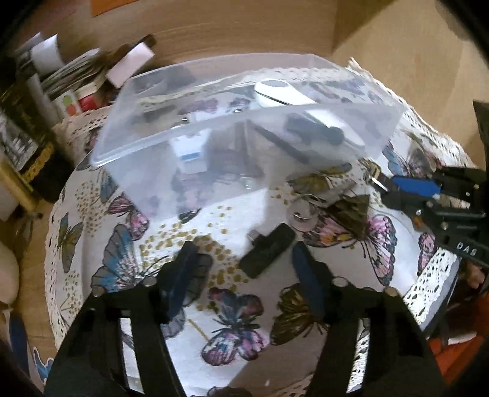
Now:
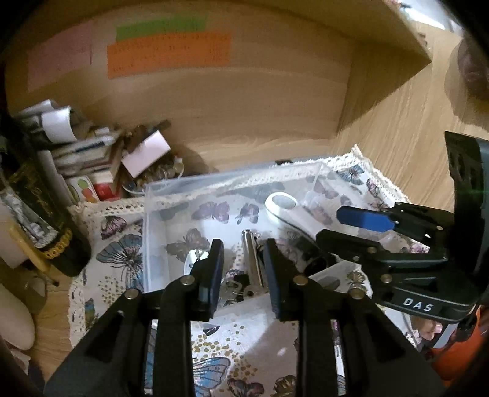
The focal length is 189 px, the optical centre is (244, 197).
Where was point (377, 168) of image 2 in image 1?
[378, 81]
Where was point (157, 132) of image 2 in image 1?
[142, 43]
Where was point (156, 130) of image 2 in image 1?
[141, 42]
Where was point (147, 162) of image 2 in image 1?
[132, 70]
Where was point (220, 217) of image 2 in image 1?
[209, 109]
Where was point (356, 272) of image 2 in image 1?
[369, 161]
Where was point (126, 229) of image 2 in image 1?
hidden
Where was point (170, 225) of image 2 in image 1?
[155, 124]
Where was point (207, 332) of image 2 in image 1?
[183, 219]
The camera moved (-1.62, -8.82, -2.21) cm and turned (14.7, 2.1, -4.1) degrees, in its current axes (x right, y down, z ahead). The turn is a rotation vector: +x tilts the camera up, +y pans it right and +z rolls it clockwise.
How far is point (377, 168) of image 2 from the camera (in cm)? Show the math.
Same point in image 1: (378, 81)
Lens distortion: too large to triangulate
Depth by eye ≈ 36.4 cm
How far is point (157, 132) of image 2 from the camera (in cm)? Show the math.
Same point in image 1: (142, 43)
Lens distortion: too large to triangulate
Depth by eye ≈ 23.6 cm
